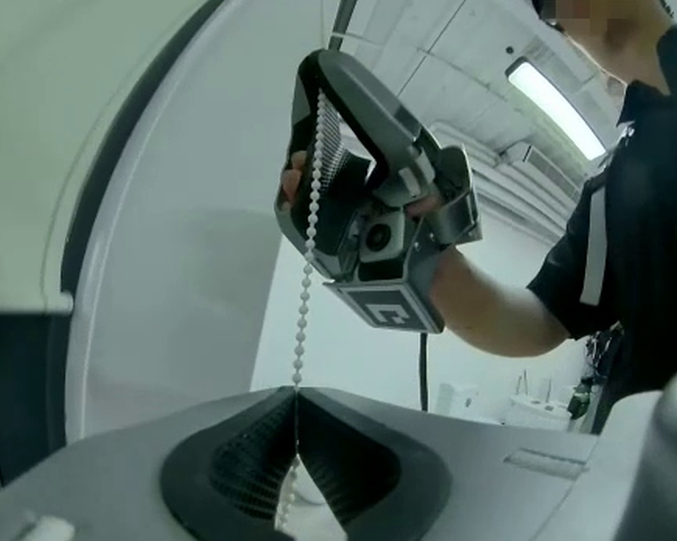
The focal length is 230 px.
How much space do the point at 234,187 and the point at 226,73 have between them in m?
0.197

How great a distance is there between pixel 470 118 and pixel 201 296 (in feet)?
7.575

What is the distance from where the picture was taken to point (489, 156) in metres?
1.906

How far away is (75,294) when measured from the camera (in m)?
0.163

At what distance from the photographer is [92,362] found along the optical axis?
0.547 feet

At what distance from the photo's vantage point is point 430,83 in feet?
4.793

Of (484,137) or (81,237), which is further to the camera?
(484,137)

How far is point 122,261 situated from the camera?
0.192 metres

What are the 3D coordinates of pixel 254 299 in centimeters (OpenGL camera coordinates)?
(-8.7, -3.0, -23.3)

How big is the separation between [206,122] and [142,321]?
10.14 inches

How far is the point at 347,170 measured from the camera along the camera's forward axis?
16.3 centimetres

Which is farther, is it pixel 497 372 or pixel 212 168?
pixel 497 372

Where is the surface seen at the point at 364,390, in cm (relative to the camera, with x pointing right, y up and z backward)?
(22.4, -90.4, -167.9)

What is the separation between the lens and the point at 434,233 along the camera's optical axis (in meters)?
0.154

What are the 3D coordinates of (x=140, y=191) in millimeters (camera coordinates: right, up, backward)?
(-225, 96, -206)

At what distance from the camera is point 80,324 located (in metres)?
0.164

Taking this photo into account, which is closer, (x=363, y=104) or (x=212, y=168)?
(x=363, y=104)

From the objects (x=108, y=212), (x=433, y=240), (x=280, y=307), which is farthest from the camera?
(x=280, y=307)

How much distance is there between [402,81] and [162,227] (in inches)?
78.05

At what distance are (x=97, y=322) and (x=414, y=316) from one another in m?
0.317

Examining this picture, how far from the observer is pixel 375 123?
13.0cm

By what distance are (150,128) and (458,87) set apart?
2.030m

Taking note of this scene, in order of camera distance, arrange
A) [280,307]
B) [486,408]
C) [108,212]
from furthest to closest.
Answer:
[486,408] → [280,307] → [108,212]
